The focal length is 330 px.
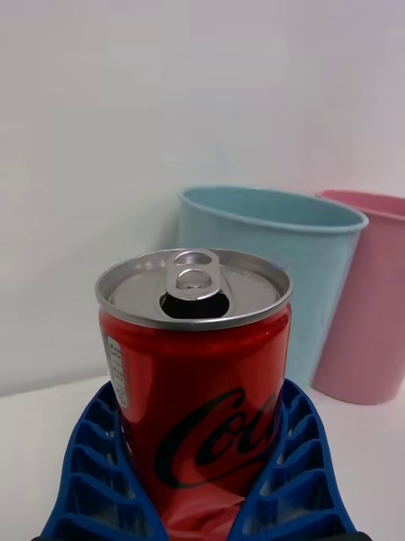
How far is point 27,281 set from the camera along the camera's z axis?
0.32 m

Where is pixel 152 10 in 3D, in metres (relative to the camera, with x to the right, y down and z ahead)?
(-0.041, -0.220, 0.277)

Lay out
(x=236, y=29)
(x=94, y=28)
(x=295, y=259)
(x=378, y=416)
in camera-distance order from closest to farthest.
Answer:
(x=295, y=259) → (x=94, y=28) → (x=236, y=29) → (x=378, y=416)

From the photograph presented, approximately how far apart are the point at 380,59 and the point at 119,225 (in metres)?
0.36

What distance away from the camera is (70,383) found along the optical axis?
1.244ft

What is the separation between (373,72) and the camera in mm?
389

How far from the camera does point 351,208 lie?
317 millimetres

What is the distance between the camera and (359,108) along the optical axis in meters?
0.40

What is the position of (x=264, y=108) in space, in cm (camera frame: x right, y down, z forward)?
(6.7, -17.4, 35.1)

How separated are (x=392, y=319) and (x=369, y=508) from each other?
17.3 cm

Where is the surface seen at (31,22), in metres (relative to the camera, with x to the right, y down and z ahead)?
(-0.128, -0.189, 0.249)

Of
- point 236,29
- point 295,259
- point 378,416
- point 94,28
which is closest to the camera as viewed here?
point 295,259

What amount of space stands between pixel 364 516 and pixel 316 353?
0.13m

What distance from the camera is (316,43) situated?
0.35 m

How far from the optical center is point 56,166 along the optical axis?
292mm

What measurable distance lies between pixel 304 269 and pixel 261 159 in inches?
7.04

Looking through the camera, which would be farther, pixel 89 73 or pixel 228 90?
pixel 228 90

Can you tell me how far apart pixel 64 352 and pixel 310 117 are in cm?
38.5

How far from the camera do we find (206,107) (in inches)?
12.83

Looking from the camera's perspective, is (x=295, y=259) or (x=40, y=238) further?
(x=40, y=238)

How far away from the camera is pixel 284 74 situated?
0.34 meters

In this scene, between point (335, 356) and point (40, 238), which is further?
point (335, 356)

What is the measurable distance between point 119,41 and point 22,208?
165 mm
